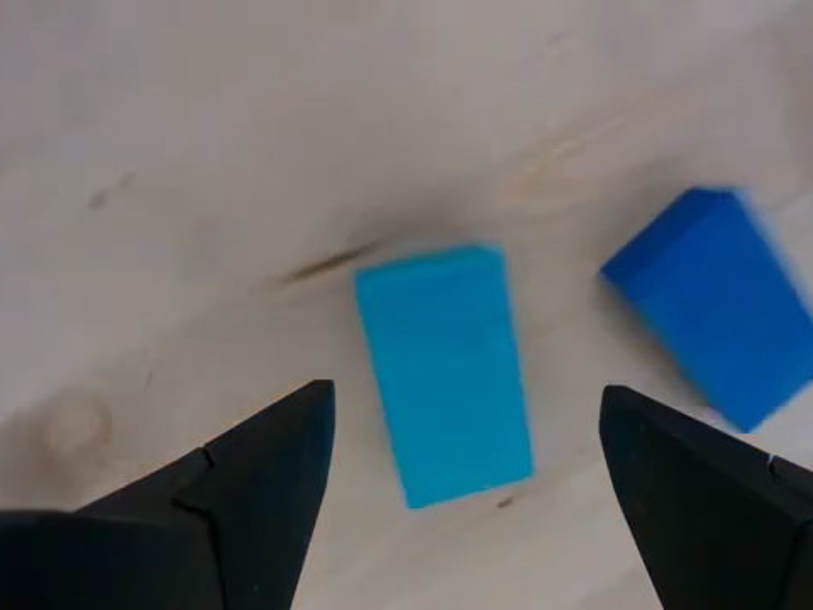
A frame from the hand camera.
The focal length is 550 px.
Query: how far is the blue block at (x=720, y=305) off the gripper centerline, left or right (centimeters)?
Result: Right 7.1 cm
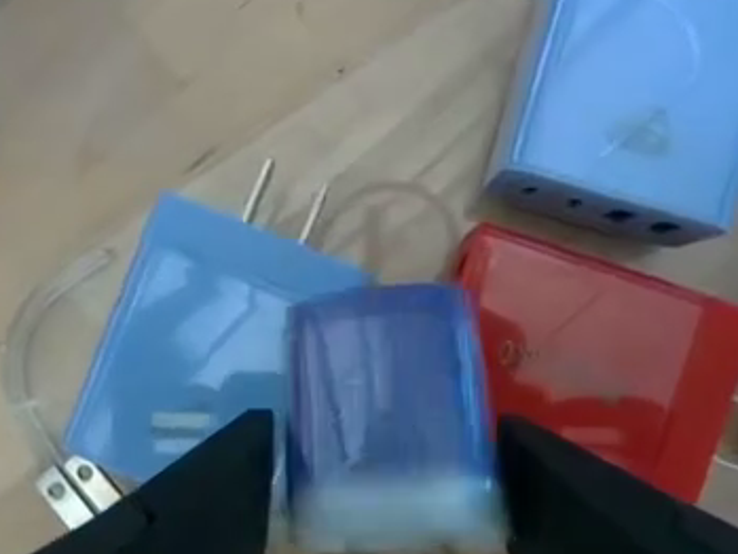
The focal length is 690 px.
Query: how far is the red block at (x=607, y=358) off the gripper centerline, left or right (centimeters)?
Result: Right 4.5 cm
